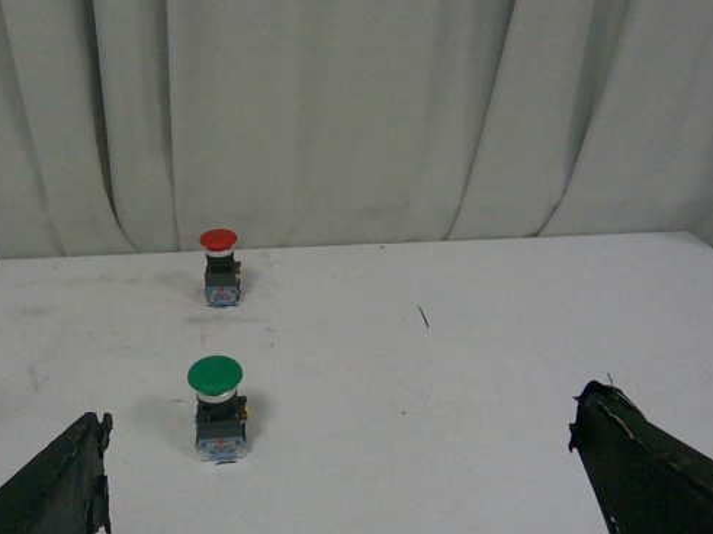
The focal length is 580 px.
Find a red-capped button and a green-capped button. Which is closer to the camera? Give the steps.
Red-capped button: pixel (217, 241), depth ≈ 58.3 cm
Green-capped button: pixel (214, 376), depth ≈ 40.1 cm
Comparison: 40.1 < 58.3
Closer to the camera: green-capped button
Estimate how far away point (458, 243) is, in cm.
71.7
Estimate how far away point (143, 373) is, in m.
0.522
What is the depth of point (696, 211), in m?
0.700
